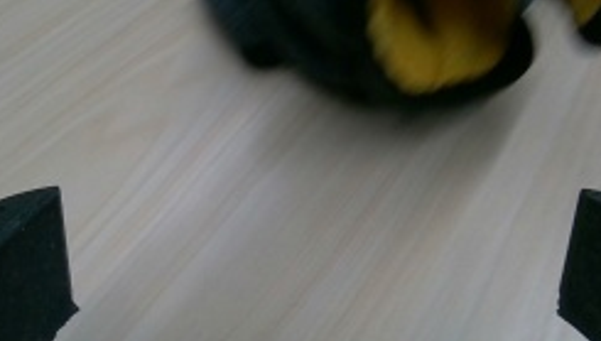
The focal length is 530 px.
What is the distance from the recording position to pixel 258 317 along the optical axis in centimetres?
16.2

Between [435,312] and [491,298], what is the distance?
0.063 feet

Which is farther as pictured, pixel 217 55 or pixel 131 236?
pixel 217 55

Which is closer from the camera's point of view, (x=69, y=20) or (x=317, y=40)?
(x=317, y=40)

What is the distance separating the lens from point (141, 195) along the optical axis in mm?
186

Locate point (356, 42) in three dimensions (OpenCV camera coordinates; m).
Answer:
(0.018, -0.041, 0.173)

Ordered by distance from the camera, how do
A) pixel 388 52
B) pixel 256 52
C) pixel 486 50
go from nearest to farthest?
pixel 388 52 → pixel 486 50 → pixel 256 52

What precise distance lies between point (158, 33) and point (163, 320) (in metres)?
0.137

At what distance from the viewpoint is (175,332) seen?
158 mm

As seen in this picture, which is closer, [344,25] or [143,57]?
[344,25]

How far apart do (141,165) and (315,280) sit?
0.254ft

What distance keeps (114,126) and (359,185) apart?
9.8 centimetres

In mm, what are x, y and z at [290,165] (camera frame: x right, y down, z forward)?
(-4, -2, 197)

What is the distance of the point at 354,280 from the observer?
0.171m

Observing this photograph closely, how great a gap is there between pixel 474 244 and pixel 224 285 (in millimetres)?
84

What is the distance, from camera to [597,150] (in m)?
0.208

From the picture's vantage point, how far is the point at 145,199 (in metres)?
0.186

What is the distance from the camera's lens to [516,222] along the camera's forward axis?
187mm

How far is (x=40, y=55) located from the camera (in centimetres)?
22.9

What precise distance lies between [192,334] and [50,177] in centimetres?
8.2

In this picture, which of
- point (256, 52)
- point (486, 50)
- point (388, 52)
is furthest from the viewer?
point (256, 52)

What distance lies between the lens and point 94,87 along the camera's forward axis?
0.716 ft

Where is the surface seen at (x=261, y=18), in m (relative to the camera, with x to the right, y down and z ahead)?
(-0.016, -0.062, 0.217)
